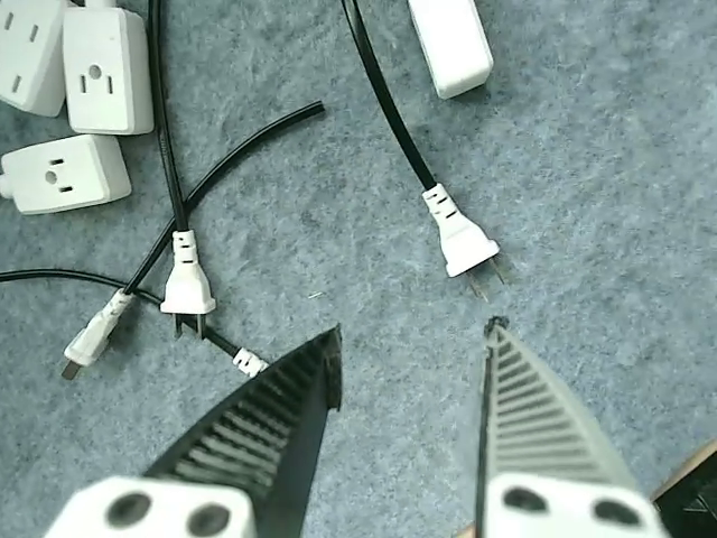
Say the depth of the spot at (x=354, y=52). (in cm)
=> 21.2 centimetres
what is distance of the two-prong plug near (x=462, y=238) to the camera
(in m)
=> 0.216 metres
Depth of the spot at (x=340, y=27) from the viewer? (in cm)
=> 21.1 centimetres
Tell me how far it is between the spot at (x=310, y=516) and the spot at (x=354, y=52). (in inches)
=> 9.2 inches
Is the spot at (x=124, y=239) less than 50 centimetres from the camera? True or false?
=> True
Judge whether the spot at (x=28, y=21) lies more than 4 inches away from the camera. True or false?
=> True
